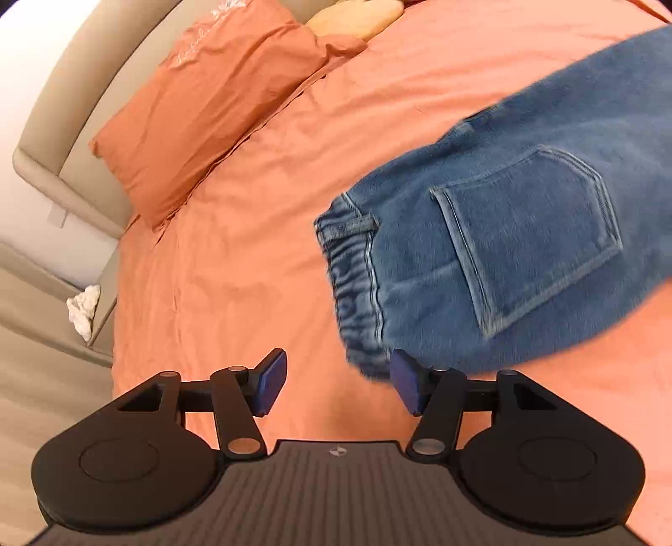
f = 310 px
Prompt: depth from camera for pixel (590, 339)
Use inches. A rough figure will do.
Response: 6 inches

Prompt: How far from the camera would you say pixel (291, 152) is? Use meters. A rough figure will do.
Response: 0.46 meters

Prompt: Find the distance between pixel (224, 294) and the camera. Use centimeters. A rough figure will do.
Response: 40 centimeters

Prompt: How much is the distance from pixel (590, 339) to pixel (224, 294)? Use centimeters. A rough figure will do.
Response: 41 centimeters

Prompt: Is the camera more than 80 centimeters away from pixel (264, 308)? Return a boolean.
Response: False

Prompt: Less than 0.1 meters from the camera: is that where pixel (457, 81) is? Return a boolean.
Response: False

